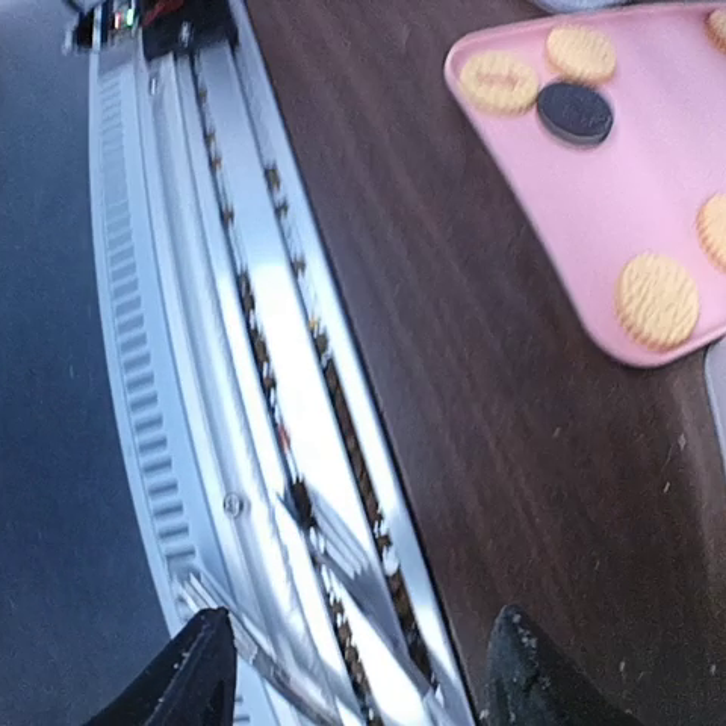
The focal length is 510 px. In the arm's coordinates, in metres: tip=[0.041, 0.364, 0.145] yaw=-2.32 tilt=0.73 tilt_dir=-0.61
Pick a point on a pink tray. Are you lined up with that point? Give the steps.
Pink tray: at (710, 121)
Spot straight below the gripper: (397, 568)
Offset right in the picture ≈ 0.214 m
Offset up in the picture ≈ 0.237 m
Picture right, in the arm's axes = (cos(yaw), sin(yaw)) = (cos(-2.32), sin(-2.32)) = (-0.681, -0.732)
Picture up, in the arm's axes = (-sin(yaw), cos(yaw)) = (0.732, -0.681)
Move = offset right × picture right + offset up × picture up = 0.214 × (-0.681, -0.732) + 0.237 × (0.732, -0.681) = (0.028, -0.318) m
New position = tip + move = (0.041, 0.364) + (0.028, -0.318) = (0.069, 0.046) m
Length of the move = √(0.028² + (-0.318)²) = 0.319 m
Lined up (within 0.02 m)? 0.319 ≥ 0.02, so no
